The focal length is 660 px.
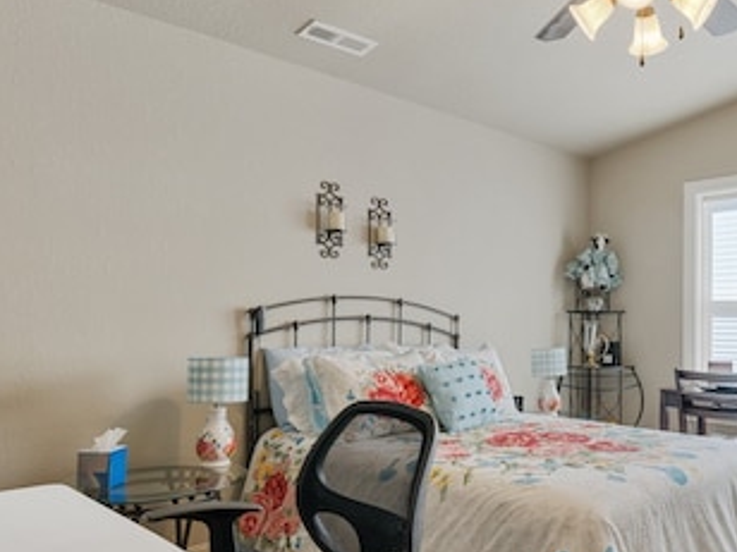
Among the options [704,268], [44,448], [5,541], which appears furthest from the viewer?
[704,268]

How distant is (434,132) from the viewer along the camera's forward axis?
420 centimetres

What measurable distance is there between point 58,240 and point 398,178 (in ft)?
5.85

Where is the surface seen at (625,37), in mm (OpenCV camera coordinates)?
(1365, -1262, 3385)

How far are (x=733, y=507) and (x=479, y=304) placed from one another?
231cm

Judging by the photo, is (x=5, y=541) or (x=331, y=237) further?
(x=331, y=237)

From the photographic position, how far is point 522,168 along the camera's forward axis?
15.3 ft

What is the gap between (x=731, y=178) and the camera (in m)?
4.10

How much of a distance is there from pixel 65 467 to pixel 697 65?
12.3 ft

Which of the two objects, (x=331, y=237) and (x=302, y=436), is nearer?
(x=302, y=436)

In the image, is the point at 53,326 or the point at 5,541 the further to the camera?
the point at 53,326

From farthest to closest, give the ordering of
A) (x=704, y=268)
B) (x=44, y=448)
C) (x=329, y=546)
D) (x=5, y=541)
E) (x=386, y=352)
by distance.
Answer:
(x=704, y=268), (x=386, y=352), (x=44, y=448), (x=329, y=546), (x=5, y=541)

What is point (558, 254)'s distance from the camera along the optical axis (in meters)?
4.86

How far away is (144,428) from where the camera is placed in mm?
3176

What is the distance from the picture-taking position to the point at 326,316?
12.2 ft

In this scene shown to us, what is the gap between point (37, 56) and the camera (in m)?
3.02

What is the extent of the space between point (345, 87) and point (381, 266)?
1.01 metres

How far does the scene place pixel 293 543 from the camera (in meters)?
2.79

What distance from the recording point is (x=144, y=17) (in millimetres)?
3268

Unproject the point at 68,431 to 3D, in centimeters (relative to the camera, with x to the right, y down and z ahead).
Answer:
(-117, 65, 298)

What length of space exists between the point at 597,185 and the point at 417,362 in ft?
8.34

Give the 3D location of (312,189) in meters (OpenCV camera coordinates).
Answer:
(-0.26, -0.44, 3.71)

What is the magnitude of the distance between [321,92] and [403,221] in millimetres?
836
